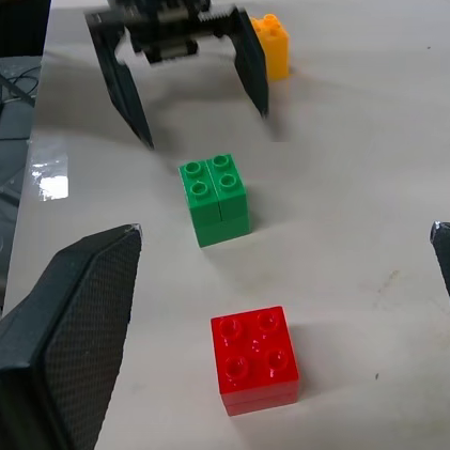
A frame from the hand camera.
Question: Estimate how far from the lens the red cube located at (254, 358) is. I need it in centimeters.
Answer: 16.0 cm

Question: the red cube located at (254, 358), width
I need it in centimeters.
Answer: 3.0 cm

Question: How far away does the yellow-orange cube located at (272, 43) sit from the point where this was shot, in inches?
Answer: 12.0 in

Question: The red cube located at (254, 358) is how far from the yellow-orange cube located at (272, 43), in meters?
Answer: 0.225 m

